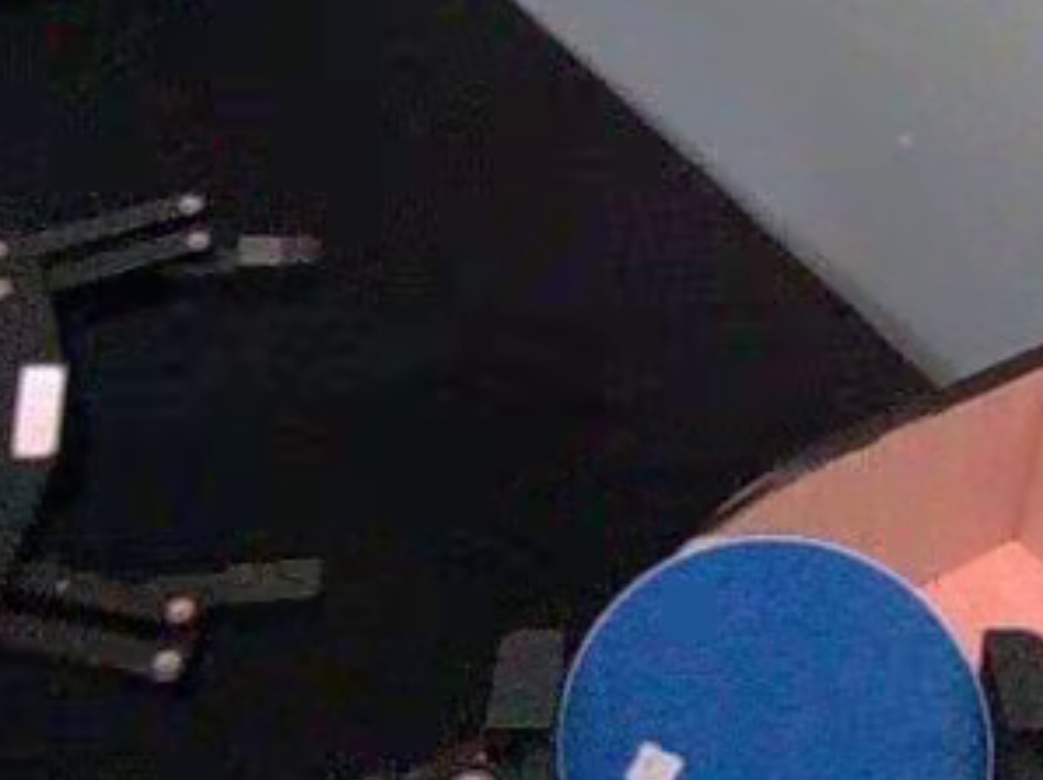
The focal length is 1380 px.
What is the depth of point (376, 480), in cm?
44.8
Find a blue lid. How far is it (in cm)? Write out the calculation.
Pixel: (782, 746)
Edge pixels: (558, 750), (988, 750)
Apparent size = 988 - 558 = 430 px
True size ~ 4.7 cm
Distance from the camera = focal length * true size / apparent size = 1380 * 4.7 / 430 = 15.1 cm
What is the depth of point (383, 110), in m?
0.633
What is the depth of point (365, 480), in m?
0.448
